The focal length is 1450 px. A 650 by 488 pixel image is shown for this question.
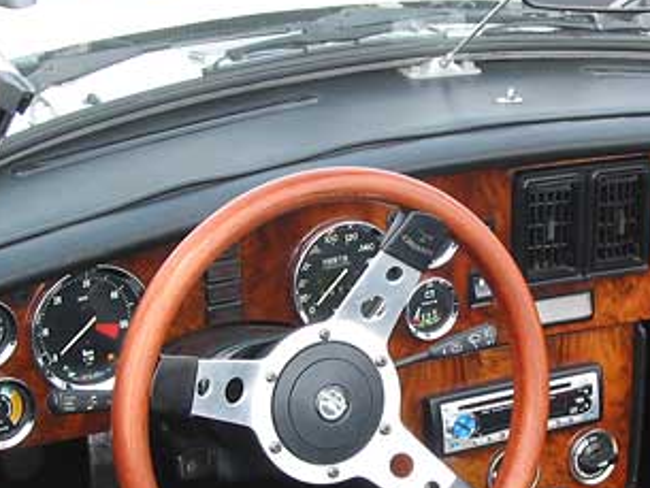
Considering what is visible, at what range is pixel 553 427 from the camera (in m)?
2.99

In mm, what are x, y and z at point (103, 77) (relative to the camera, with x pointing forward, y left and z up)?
(2635, 391, 294)

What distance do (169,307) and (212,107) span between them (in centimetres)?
68

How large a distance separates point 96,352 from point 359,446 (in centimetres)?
56

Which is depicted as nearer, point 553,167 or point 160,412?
point 160,412

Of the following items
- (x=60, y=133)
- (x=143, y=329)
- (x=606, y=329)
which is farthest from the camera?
(x=606, y=329)

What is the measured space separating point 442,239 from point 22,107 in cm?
93

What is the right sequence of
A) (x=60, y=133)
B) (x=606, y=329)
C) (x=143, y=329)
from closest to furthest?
(x=143, y=329)
(x=60, y=133)
(x=606, y=329)

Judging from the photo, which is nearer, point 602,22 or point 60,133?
point 60,133

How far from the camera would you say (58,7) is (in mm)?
2906

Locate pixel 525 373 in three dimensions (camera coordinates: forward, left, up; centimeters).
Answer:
(226, -31, -20)

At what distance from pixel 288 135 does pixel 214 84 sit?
0.21 metres

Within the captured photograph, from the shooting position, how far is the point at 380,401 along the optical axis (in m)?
2.12

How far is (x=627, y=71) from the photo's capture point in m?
2.84

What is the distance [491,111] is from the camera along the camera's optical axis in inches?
102

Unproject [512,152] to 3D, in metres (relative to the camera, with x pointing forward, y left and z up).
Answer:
(2.54, -0.33, 0.16)

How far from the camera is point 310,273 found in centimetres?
249

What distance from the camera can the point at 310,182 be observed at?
209 cm

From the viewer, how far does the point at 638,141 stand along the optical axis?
8.60 ft

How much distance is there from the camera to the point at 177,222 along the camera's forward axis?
2.31 meters

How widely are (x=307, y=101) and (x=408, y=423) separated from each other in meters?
0.68

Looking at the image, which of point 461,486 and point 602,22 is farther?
point 602,22

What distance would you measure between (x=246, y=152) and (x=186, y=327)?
31 centimetres
